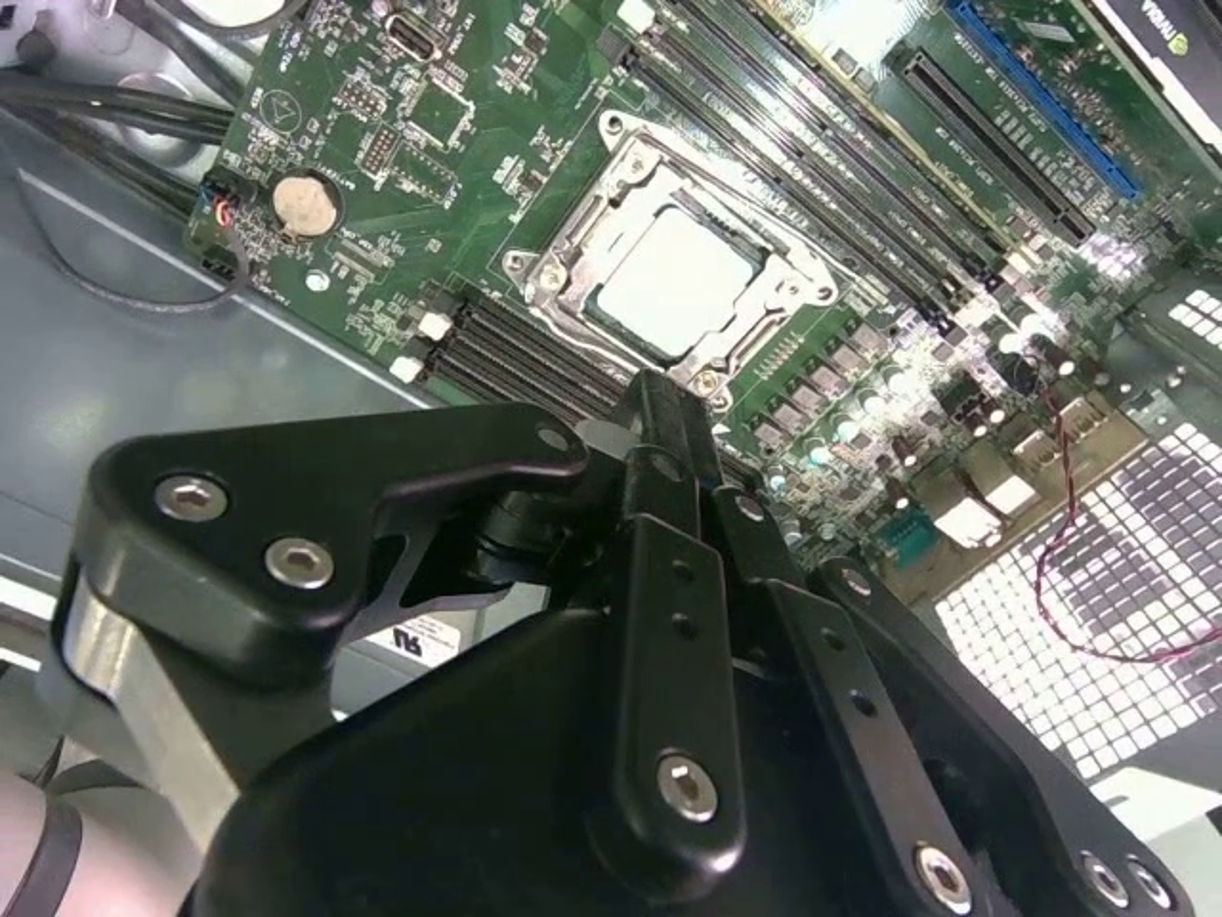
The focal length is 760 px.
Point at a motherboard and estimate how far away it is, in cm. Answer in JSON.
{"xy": [875, 220], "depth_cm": 25.6}
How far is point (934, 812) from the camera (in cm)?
7.2
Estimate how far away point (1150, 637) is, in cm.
23.7
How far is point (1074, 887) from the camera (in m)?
0.07
